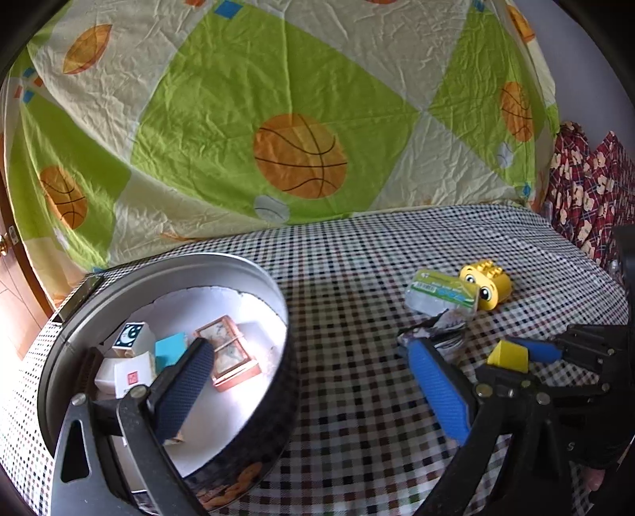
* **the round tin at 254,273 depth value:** 9.2 in.
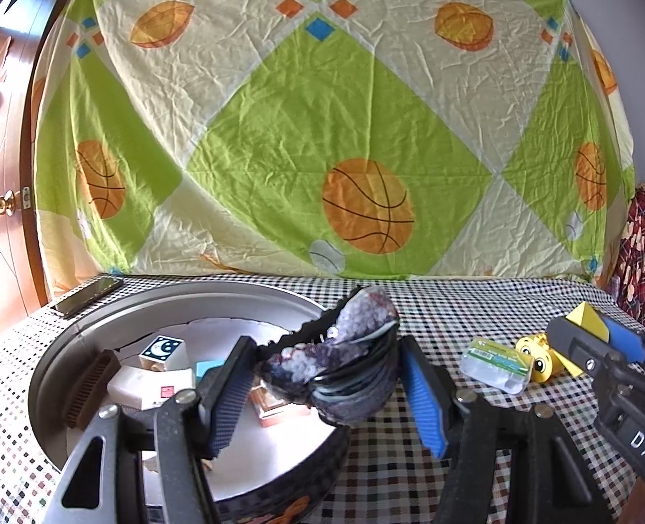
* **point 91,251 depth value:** 17.9 in.
